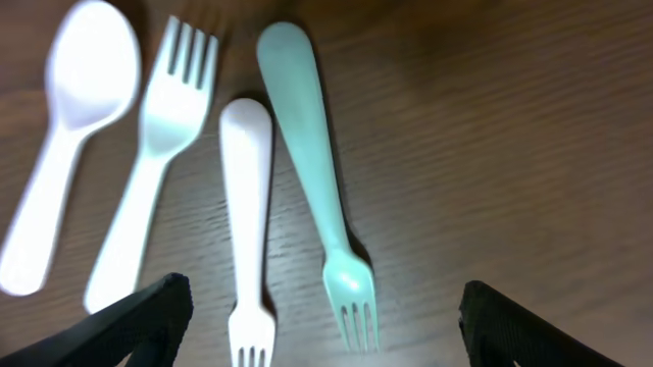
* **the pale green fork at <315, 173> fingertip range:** 6.6cm
